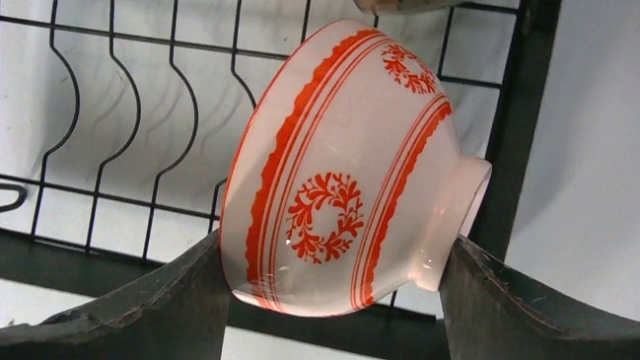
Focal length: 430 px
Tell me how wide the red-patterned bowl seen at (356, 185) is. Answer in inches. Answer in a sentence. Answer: The real-world width of the red-patterned bowl seen at (356, 185) is close to 2.6 inches.
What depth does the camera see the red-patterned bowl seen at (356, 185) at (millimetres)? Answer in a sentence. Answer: The red-patterned bowl seen at (356, 185) sits 114 millimetres from the camera.
